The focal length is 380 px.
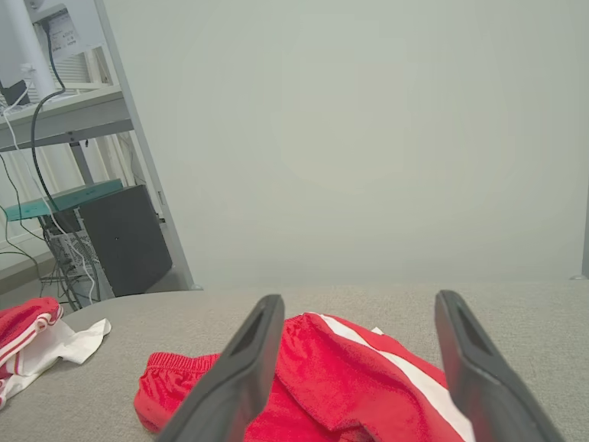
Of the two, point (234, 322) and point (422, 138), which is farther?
point (422, 138)

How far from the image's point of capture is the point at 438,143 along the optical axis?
0.713m

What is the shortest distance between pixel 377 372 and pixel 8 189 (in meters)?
2.973

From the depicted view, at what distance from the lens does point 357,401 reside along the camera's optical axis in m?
0.250

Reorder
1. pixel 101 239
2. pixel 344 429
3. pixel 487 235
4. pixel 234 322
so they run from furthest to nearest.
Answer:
1. pixel 101 239
2. pixel 487 235
3. pixel 234 322
4. pixel 344 429

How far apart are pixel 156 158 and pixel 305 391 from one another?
2.714ft

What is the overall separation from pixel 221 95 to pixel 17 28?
0.683 m

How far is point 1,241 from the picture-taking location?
2.448 meters

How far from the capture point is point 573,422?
21.9 centimetres

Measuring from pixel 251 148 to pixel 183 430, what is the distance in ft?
2.750

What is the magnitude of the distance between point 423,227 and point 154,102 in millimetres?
662

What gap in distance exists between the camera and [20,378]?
451 mm

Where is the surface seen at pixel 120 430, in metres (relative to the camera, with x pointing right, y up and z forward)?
(-0.152, -0.183, 0.331)

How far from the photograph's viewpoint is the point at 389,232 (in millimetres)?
801

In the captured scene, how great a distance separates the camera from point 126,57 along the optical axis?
3.071 feet

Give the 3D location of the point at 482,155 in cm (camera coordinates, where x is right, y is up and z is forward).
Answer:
(35.2, 12.5, 68.6)

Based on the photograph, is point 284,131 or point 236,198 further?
point 236,198

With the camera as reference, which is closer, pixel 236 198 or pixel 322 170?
pixel 322 170

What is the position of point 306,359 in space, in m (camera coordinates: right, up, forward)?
(0.010, -0.119, 0.317)

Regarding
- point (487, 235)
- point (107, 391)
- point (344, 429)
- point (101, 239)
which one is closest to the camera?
point (344, 429)

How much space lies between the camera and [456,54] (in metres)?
0.664

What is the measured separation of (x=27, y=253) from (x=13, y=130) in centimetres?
163.9

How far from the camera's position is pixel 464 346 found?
7.6 cm
